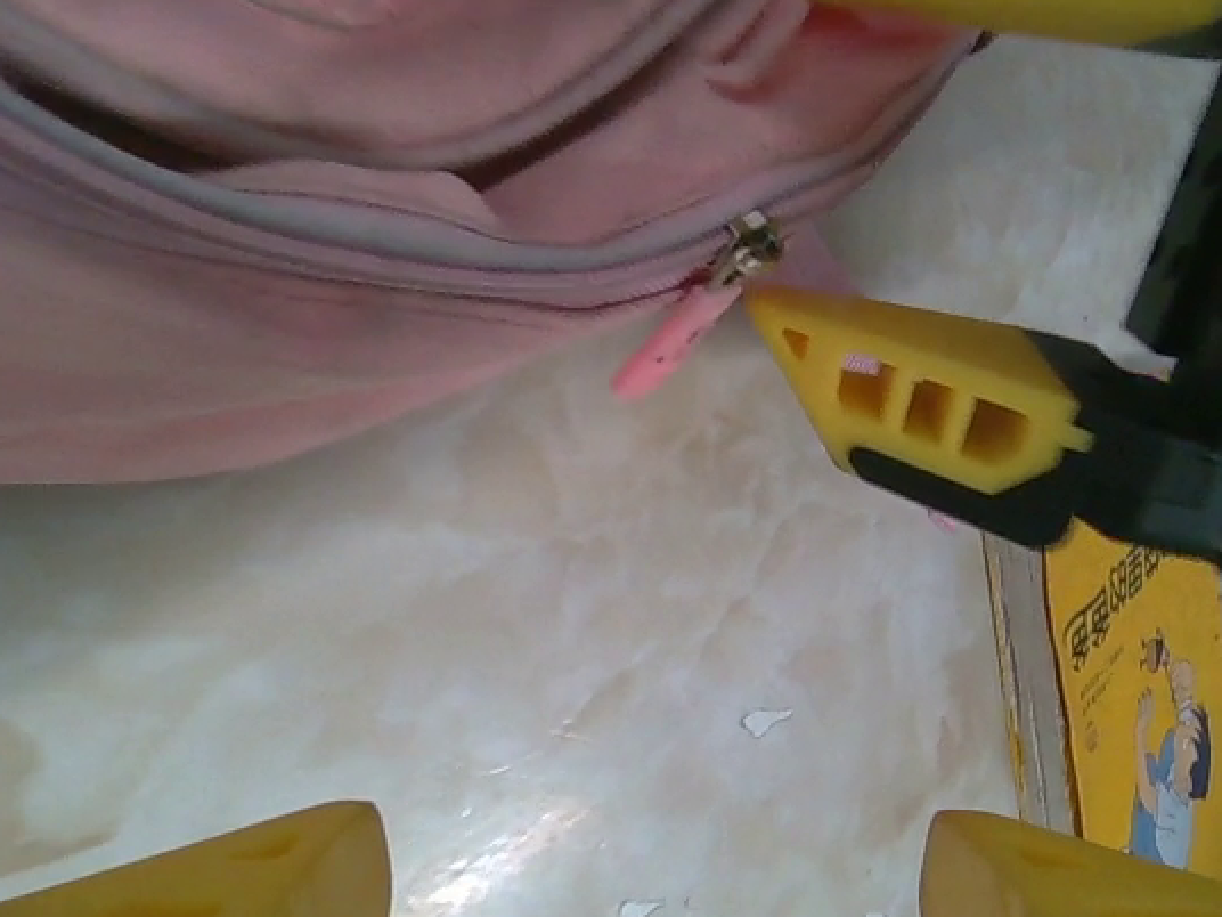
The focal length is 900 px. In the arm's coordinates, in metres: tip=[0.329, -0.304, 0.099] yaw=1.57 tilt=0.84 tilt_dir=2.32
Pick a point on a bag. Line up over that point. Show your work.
Bag: at (277, 268)
Going straight down, the gripper lands at: (358, 746)
Offset right in the image: about -0.025 m
Offset up in the image: about 0.072 m
Image right, in the arm's axes = (cos(yaw), sin(yaw)) = (cos(1.57), sin(1.57)) = (0.001, 1.000)
Image up, in the arm's axes = (-sin(yaw), cos(yaw)) = (-1.000, 0.001)
Move = offset right * image right + offset up * image up = -0.025 * (0.001, 1.000) + 0.072 * (-1.000, 0.001) = (-0.072, -0.025) m
Target = tip + move = (0.329, -0.304) + (-0.072, -0.025) = (0.257, -0.329) m
Length of the move = sqrt((-0.072)^2 + (-0.025)^2) = 0.076 m
Lined up to begin with (within 0.02 m)? 0.076 >= 0.02, so no
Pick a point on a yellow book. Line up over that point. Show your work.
Yellow book: at (1143, 712)
Going straight down, the gripper lands at: (358, 746)
Offset right in the image: about 0.266 m
Offset up in the image: about -0.012 m (as if seen from straight overhead; perspective puts the point's pixel above the landing spot)
Image right, in the arm's axes = (cos(yaw), sin(yaw)) = (cos(1.57), sin(1.57)) = (0.001, 1.000)
Image up, in the arm's axes = (-sin(yaw), cos(yaw)) = (-1.000, 0.001)
Move = offset right * image right + offset up * image up = 0.266 * (0.001, 1.000) + (-0.012) * (-1.000, 0.001) = (0.012, 0.266) m
Target = tip + move = (0.329, -0.304) + (0.012, 0.266) = (0.341, -0.038) m
Length of the move = sqrt(0.012^2 + 0.266^2) = 0.266 m
Lined up to begin with (within 0.02 m)? 0.266 >= 0.02, so no
